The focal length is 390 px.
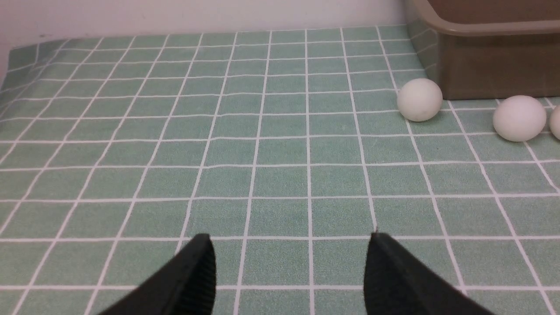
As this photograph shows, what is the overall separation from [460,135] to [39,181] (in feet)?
1.29

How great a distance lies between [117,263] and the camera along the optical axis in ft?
0.97

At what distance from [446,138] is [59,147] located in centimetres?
38.2

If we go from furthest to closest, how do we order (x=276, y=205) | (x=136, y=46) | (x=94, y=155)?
(x=136, y=46)
(x=94, y=155)
(x=276, y=205)

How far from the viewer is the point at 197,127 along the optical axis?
416 millimetres

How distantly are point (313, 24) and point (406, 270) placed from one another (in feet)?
1.72

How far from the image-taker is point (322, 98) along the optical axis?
0.43 metres

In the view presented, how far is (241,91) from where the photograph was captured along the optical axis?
18.04 inches

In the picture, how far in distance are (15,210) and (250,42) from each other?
1.144 ft

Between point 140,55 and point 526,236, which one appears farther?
point 140,55

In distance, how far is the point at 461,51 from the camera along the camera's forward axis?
0.35 meters

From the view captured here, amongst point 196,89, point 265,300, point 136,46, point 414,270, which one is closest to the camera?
point 414,270

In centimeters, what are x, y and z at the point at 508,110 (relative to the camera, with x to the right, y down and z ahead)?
(19.7, -4.5, 34.5)

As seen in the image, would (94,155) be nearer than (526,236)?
No

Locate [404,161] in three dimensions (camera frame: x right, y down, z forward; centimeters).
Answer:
(10.9, -0.1, 35.0)

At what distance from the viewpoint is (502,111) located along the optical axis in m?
0.35

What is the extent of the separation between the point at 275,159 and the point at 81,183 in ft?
0.59

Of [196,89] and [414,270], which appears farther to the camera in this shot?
[196,89]

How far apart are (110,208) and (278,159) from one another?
151 millimetres

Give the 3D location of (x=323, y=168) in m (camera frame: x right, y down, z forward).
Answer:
(0.038, 0.006, 0.352)

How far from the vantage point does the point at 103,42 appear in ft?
1.91

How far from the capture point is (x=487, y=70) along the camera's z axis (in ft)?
1.21

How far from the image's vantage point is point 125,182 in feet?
1.18
